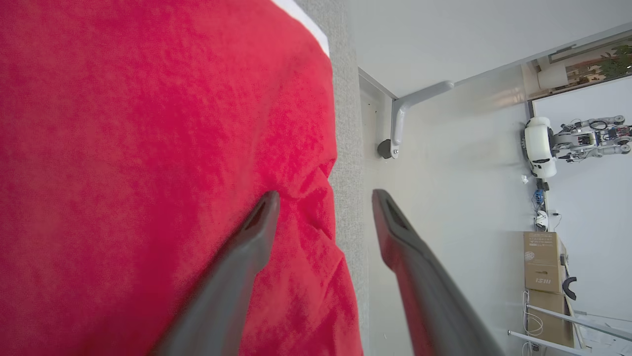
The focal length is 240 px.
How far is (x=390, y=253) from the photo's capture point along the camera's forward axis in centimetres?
8.2

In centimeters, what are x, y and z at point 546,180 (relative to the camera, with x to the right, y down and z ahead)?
(266.7, 3.8, 272.6)

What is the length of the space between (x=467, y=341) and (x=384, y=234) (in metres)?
0.039

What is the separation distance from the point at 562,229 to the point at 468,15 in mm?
3299

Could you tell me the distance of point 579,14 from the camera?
461 millimetres

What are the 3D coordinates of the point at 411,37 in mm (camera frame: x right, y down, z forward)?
(231, -337, 580)

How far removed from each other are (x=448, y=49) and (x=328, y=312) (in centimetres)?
70.0

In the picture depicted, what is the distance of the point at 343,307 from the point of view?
116mm

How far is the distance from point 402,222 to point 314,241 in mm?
45

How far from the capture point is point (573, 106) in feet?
8.440

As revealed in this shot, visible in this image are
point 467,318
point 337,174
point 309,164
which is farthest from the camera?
point 337,174

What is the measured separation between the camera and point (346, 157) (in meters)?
0.176

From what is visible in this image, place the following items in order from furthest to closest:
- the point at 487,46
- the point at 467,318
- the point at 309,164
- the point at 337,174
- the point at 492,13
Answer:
the point at 487,46, the point at 492,13, the point at 337,174, the point at 309,164, the point at 467,318

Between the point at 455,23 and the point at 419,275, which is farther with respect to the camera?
the point at 455,23

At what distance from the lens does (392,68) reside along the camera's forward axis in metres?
0.699

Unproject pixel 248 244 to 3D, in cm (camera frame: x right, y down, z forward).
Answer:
(-2.1, 2.1, 7.7)

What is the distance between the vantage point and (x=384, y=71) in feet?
2.350

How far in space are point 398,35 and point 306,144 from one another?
0.602m

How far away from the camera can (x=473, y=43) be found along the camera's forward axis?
1.874 feet

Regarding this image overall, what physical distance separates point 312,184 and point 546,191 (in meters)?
3.704

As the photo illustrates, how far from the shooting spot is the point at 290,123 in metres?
0.113

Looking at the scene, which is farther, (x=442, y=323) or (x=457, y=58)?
(x=457, y=58)
